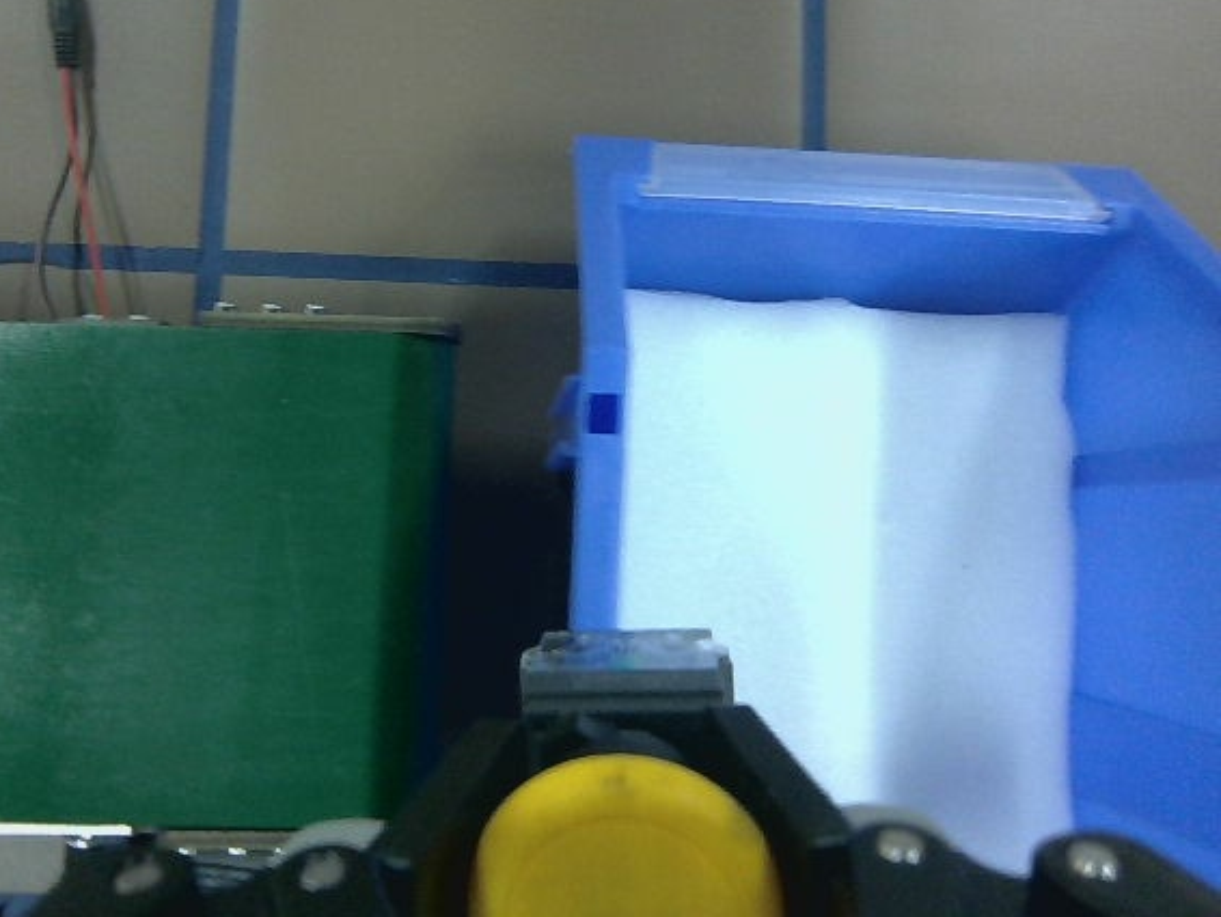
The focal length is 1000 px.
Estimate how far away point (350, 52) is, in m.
0.395
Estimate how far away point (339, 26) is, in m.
0.396
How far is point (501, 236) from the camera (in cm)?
38.8
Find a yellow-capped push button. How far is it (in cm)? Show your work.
Pixel: (609, 836)
Edges: (482, 836), (762, 836)
Apparent span = 762 − 482 = 280 px
Real span ≈ 3.6 cm
Depth = focal length × real span / apparent span = 1000 × 3.6 / 280 = 12.9 cm
